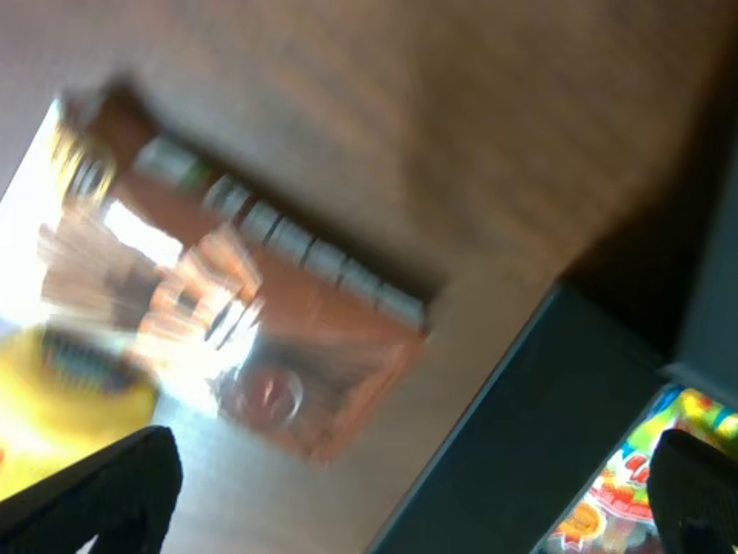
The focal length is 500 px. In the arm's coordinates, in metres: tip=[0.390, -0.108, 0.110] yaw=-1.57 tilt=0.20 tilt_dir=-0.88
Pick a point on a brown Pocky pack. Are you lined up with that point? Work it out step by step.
Brown Pocky pack: at (137, 253)
Going straight down, the gripper lands at: (365, 274)
Error right in the image ≈ -0.074 m
Error up in the image ≈ 0.017 m
Image right, in the arm's axes = (cos(yaw), sin(yaw)) = (cos(-1.57), sin(-1.57)) = (0.001, -1.000)
Image up, in the arm's axes = (-sin(yaw), cos(yaw)) = (1.000, 0.001)
Move = error right × image right + error up × image up = -0.074 × (0.001, -1.000) + 0.017 × (1.000, 0.001) = (0.017, 0.074) m
New position = tip + move = (0.390, -0.108) + (0.017, 0.074) = (0.407, -0.034) m
Length of the move = √(0.017² + 0.074²) = 0.076 m
Lined up (within 0.02 m)? 0.076 ≥ 0.02, so no
